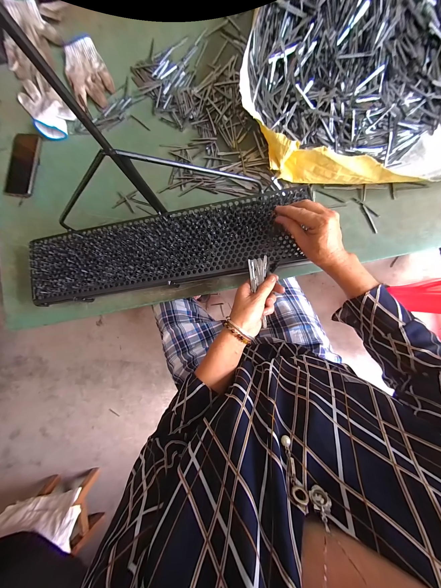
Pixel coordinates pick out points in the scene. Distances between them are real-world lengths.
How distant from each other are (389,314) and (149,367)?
1.120 metres

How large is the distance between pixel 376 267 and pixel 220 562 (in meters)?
1.239

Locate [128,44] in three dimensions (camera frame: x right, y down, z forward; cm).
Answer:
(-23.9, -65.0, 52.3)

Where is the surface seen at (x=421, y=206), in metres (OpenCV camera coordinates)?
(0.431, -0.188, 0.430)

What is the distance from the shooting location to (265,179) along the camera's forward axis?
0.463 meters

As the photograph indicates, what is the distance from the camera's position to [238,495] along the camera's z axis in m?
0.175

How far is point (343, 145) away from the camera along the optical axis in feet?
1.428

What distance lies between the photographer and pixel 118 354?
1.140m

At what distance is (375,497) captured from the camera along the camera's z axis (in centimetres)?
16.6

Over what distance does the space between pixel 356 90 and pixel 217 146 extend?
30.2 centimetres

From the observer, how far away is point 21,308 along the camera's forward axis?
51.8 centimetres

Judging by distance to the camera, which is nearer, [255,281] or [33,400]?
[255,281]

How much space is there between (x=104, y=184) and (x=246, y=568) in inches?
25.50

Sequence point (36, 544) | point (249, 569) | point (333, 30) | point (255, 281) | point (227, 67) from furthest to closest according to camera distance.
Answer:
point (36, 544) → point (227, 67) → point (333, 30) → point (255, 281) → point (249, 569)

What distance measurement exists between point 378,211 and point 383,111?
0.201 meters

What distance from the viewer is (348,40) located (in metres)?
0.408

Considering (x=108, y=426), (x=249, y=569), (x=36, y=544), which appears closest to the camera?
(x=249, y=569)

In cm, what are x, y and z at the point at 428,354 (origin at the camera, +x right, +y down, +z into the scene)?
(28.0, 8.1, 27.0)

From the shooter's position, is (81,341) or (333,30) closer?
(333,30)

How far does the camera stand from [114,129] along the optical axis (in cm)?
51.9

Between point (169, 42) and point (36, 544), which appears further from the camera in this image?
point (36, 544)

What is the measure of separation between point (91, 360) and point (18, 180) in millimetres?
960

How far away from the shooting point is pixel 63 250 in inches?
16.68
